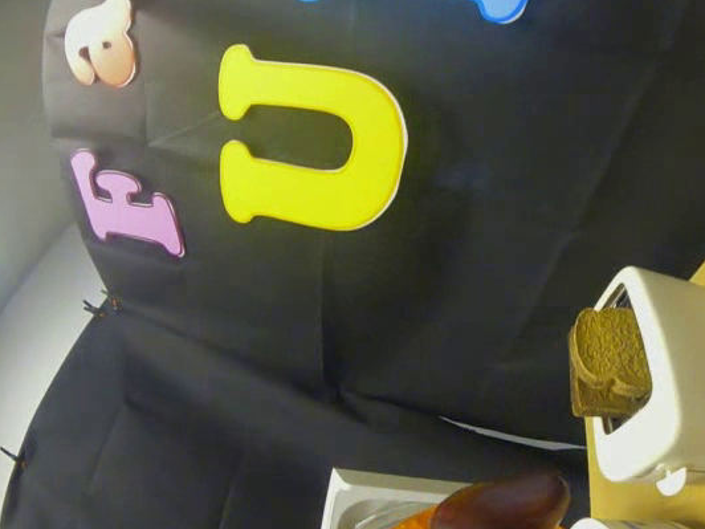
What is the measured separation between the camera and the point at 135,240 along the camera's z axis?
821 mm

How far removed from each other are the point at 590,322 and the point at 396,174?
1.104ft

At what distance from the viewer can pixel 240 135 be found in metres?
0.63

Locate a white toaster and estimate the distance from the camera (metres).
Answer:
(695,390), 0.262 metres

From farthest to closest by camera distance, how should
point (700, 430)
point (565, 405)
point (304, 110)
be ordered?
1. point (565, 405)
2. point (304, 110)
3. point (700, 430)

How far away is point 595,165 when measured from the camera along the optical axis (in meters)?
0.45

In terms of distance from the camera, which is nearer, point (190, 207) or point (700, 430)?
point (700, 430)

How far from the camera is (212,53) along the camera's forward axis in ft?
1.82

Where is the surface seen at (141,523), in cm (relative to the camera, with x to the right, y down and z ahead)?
(-58.7, 66.0, 77.3)

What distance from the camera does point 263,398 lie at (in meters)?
0.82

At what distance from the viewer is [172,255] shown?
80.7 cm

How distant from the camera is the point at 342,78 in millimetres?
519

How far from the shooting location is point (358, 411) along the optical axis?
0.74 metres

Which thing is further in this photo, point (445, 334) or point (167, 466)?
point (167, 466)

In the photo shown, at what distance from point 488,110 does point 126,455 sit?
3.857 ft

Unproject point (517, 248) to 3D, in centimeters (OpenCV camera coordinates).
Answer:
(23.1, -3.0, 56.9)

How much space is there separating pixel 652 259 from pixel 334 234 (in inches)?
18.91

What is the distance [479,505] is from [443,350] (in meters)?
0.68
